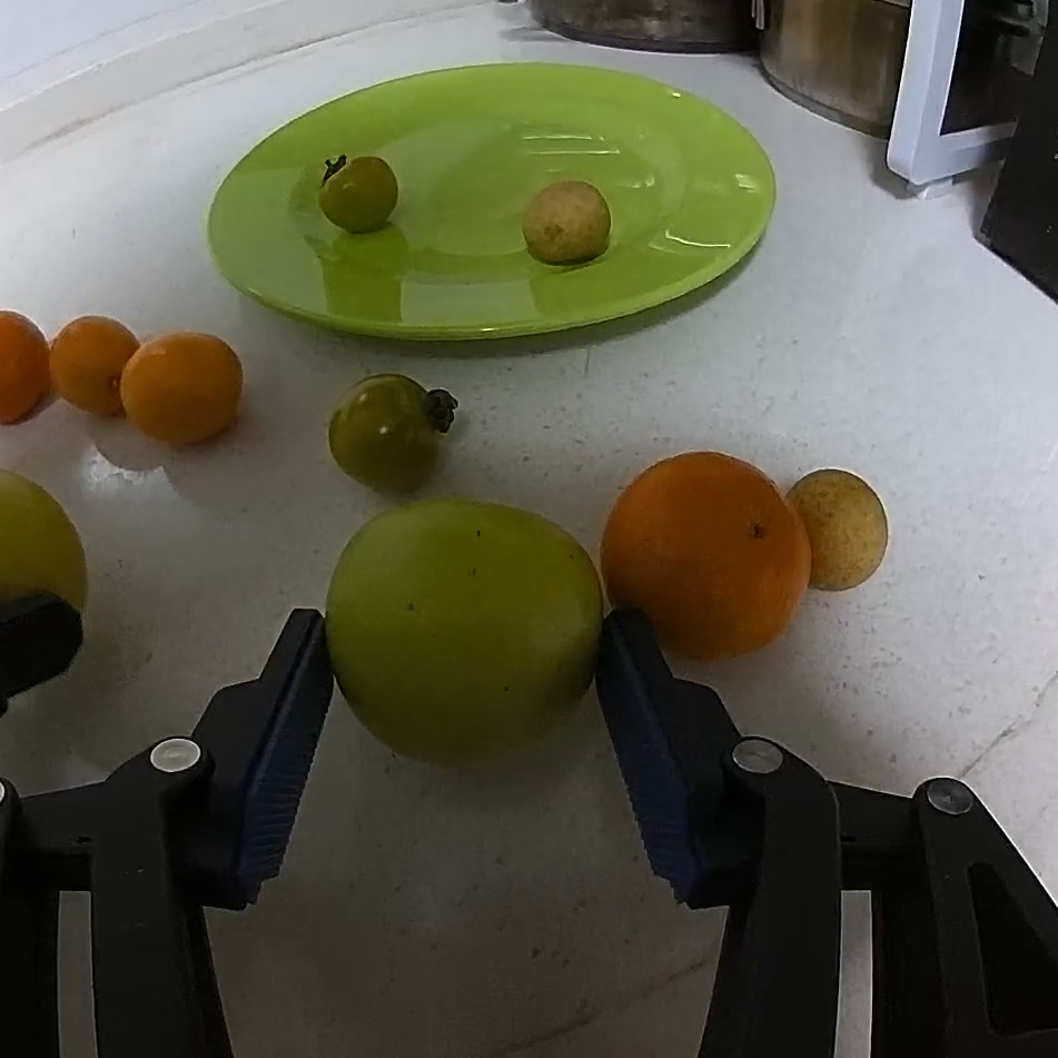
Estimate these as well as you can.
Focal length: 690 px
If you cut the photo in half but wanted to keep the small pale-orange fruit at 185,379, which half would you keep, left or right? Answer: left
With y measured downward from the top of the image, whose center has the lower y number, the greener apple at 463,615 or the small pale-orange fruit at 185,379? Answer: the small pale-orange fruit
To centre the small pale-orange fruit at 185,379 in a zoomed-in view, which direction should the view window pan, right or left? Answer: left
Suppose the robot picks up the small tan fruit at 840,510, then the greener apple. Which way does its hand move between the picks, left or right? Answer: left
